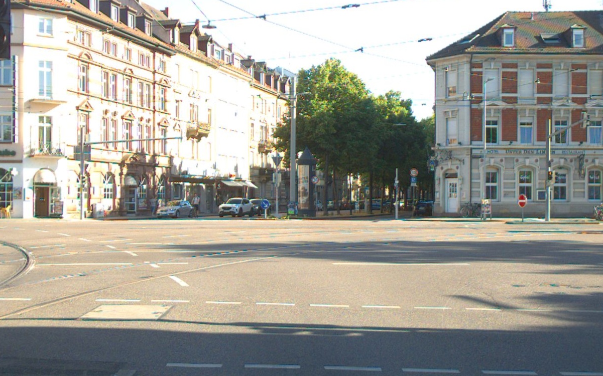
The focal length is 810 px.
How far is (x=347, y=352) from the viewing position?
25.3ft

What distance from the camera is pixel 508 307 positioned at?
10.8m

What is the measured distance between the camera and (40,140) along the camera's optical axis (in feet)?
190

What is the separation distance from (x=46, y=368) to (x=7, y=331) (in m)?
1.82

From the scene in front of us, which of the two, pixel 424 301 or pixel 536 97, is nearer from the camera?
pixel 424 301

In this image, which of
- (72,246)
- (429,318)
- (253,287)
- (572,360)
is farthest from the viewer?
(72,246)

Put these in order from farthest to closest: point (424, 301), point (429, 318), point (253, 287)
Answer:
1. point (253, 287)
2. point (424, 301)
3. point (429, 318)

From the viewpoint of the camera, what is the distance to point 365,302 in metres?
11.0

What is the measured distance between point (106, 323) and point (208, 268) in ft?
20.5

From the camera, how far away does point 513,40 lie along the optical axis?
58.3 metres

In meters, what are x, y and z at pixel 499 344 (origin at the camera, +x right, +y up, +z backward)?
(2.03, -1.53, -8.33)

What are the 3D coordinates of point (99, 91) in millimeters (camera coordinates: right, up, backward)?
(-15840, 7229, -63636)

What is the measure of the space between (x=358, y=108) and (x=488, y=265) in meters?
53.5

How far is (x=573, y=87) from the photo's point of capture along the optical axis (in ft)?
191

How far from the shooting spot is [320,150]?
71104 millimetres

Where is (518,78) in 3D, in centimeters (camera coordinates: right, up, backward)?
(1555, 748, -5797)

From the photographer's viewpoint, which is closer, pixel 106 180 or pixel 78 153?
pixel 78 153

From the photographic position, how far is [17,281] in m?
12.8

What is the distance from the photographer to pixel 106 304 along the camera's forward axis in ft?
34.3

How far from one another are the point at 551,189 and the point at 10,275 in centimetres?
4971

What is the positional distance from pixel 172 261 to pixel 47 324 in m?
8.08

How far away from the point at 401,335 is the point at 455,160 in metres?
51.0

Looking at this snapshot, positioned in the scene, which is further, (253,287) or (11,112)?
(11,112)
